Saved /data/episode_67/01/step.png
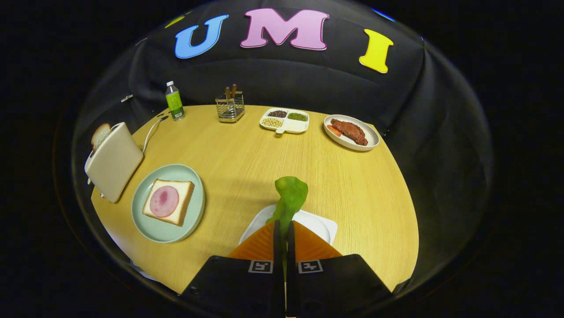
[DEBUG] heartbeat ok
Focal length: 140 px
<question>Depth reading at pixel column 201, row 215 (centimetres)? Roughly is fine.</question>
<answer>22 centimeters</answer>
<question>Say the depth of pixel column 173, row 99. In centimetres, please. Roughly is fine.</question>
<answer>41 centimeters</answer>
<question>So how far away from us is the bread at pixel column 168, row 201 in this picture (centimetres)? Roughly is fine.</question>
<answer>20 centimeters</answer>
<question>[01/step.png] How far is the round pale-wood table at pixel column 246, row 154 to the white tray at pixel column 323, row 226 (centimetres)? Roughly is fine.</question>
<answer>26 centimeters</answer>
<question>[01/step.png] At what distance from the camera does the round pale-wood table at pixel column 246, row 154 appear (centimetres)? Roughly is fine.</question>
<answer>36 centimeters</answer>
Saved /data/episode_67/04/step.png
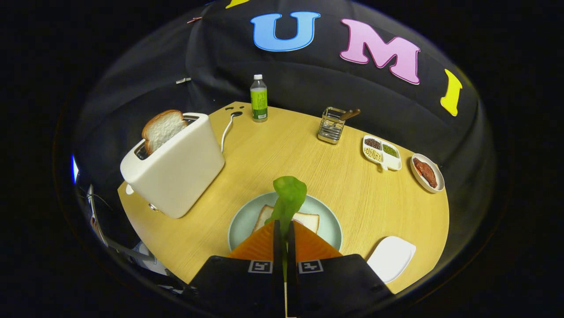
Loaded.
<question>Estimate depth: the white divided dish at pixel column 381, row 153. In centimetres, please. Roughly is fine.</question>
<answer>42 centimeters</answer>
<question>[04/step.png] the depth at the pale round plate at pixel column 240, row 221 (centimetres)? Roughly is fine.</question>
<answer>23 centimeters</answer>
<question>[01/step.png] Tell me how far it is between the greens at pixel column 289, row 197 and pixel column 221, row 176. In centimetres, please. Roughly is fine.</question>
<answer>21 centimeters</answer>
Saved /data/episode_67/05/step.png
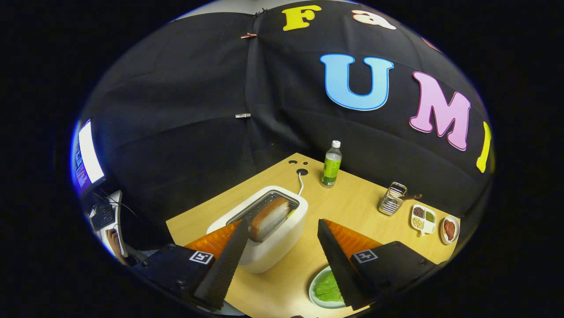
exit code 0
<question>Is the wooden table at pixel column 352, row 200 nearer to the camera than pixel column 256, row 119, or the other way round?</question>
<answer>the wooden table at pixel column 352, row 200</answer>
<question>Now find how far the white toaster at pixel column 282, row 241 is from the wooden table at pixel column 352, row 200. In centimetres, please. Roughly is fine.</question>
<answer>39 centimeters</answer>
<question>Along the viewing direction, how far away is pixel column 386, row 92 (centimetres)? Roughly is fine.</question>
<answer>43 centimeters</answer>
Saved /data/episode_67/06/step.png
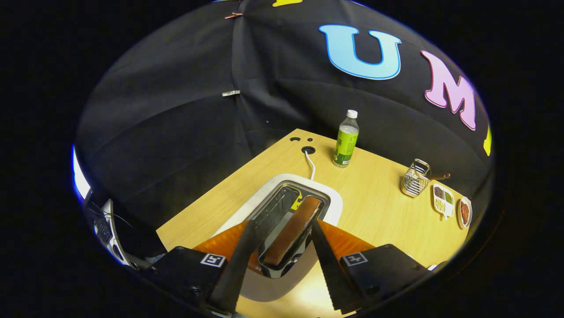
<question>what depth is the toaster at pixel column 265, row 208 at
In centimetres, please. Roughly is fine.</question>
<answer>18 centimeters</answer>
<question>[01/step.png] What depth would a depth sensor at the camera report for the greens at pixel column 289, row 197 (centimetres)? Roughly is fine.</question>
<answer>15 centimeters</answer>
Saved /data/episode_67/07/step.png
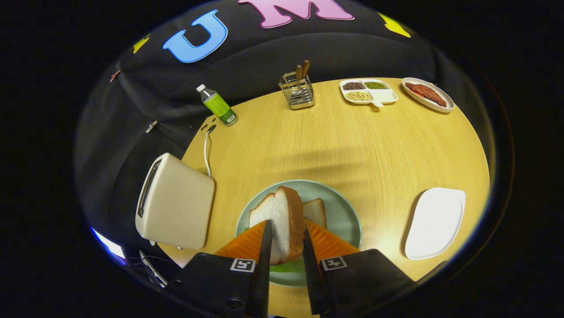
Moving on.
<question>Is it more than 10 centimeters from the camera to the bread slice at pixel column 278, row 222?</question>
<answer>yes</answer>
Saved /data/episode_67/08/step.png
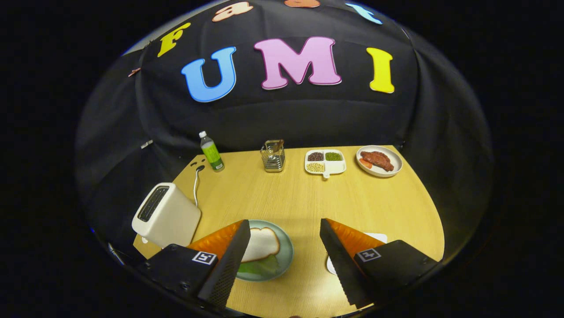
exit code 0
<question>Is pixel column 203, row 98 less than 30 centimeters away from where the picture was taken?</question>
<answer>no</answer>
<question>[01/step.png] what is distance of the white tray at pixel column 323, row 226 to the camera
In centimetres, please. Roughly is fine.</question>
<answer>21 centimeters</answer>
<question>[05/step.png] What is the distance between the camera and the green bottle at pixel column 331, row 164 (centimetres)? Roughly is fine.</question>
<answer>53 centimeters</answer>
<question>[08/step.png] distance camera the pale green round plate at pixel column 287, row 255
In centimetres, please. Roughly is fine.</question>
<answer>27 centimeters</answer>
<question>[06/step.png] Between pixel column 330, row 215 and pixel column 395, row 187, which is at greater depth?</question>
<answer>pixel column 395, row 187</answer>
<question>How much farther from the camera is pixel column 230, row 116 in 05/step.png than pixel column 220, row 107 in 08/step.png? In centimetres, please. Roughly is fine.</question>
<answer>10 centimeters</answer>
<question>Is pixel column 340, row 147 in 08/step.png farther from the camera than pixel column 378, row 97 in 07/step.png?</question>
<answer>yes</answer>
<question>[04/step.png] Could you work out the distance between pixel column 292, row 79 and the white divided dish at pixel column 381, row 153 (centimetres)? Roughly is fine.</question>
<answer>53 centimeters</answer>
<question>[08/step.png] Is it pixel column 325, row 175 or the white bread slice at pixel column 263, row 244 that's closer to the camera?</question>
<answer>the white bread slice at pixel column 263, row 244</answer>
